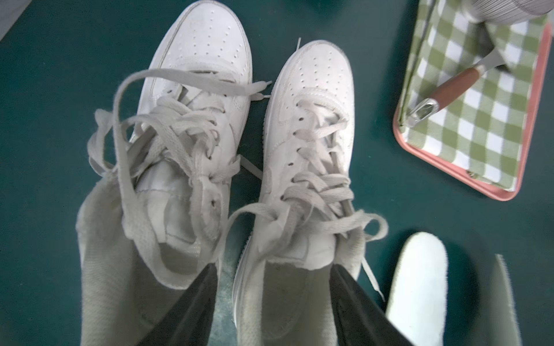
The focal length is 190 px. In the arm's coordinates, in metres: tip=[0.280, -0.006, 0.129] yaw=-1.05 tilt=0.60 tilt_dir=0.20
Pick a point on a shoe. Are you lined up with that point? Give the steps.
Shoe: pixel (156, 184)
Spot straight below the gripper: (252, 230)
Offset right in the image ≈ -0.064 m
Offset up in the image ≈ 0.045 m
Image right, in the arm's axes = (cos(yaw), sin(yaw)) = (cos(-1.05), sin(-1.05)) = (0.498, -0.867)
Image up, in the arm's axes = (-sin(yaw), cos(yaw)) = (0.867, 0.498)
Move = offset right · image right + offset up · image up = -0.064 · (0.498, -0.867) + 0.045 · (0.867, 0.498) = (0.007, 0.078) m
Goal = tip + move = (0.280, -0.006) + (0.007, 0.078) = (0.287, 0.072) m
Distance to move = √(0.007² + 0.078²) = 0.078 m
Lined up (within 0.02 m)? 0.078 ≥ 0.02, so no
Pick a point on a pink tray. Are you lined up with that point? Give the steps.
Pink tray: pixel (495, 192)
Spot straight below the gripper: (252, 230)
Offset right in the image ≈ 0.328 m
Offset up in the image ≈ 0.037 m
Image right, in the arm's axes = (cos(yaw), sin(yaw)) = (cos(-1.05), sin(-1.05)) = (0.498, -0.867)
Image up, in the arm's axes = (-sin(yaw), cos(yaw)) = (0.867, 0.498)
Move = offset right · image right + offset up · image up = 0.328 · (0.498, -0.867) + 0.037 · (0.867, 0.498) = (0.195, -0.266) m
Goal = tip + move = (0.280, -0.006) + (0.195, -0.266) = (0.475, -0.272) m
Distance to move = √(0.195² + (-0.266)²) = 0.330 m
Lined up (within 0.02 m)? 0.330 ≥ 0.02, so no
